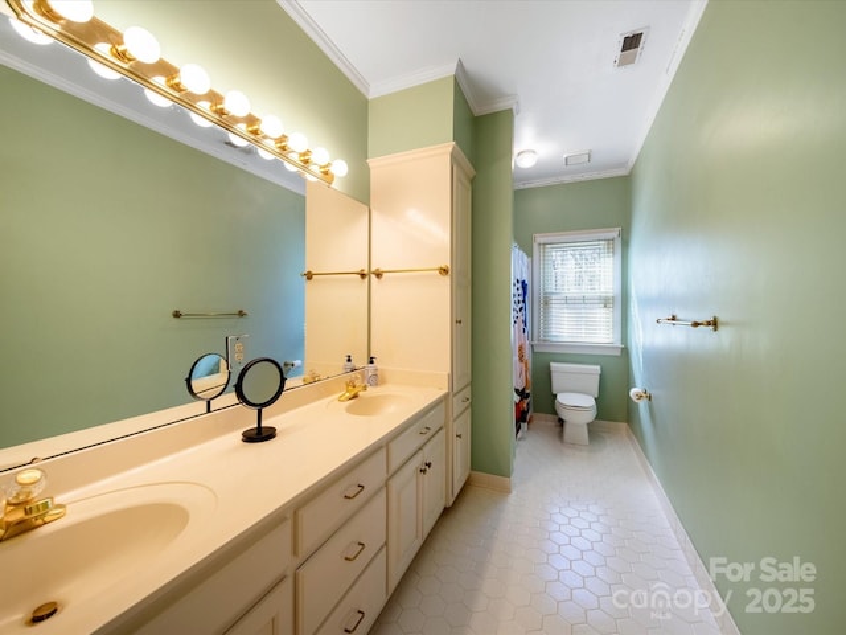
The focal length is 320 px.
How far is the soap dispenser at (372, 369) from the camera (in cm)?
196.8
